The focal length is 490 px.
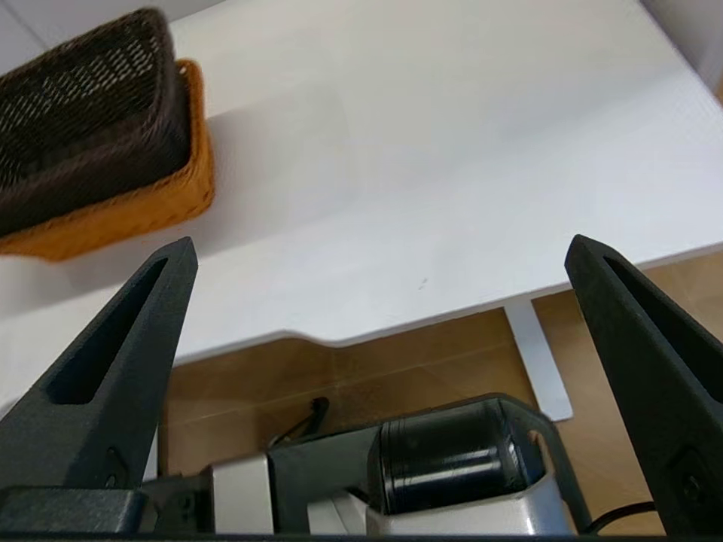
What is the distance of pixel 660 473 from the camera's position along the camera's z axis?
0.090 metres

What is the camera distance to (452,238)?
49.2 centimetres

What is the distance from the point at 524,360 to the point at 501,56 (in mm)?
621

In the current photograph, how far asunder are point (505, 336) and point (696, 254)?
0.640 meters

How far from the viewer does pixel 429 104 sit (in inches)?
23.31

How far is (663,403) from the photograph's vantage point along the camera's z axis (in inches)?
3.48

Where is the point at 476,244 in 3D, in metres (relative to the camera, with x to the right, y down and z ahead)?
(0.112, -0.026, 0.482)

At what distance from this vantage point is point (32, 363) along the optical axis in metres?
0.532

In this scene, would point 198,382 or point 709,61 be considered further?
point 198,382

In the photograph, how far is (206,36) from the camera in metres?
0.783

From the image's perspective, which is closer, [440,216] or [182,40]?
[440,216]

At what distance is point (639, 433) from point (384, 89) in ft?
1.930

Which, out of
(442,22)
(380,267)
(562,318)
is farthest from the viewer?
(562,318)

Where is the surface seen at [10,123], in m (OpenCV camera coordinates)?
(-0.454, -0.191, 0.601)

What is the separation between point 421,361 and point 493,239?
64.0 centimetres

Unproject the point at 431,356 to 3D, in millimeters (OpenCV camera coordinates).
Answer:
(152, 188, 1079)

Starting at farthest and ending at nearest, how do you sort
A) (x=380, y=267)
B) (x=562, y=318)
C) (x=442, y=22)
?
(x=562, y=318) > (x=442, y=22) > (x=380, y=267)

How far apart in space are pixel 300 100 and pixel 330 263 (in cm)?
26.7

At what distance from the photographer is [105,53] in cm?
57.6

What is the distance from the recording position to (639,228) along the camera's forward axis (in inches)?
17.84

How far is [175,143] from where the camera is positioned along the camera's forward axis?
499 millimetres

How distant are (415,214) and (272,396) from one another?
742mm

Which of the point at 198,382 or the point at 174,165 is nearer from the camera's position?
the point at 174,165
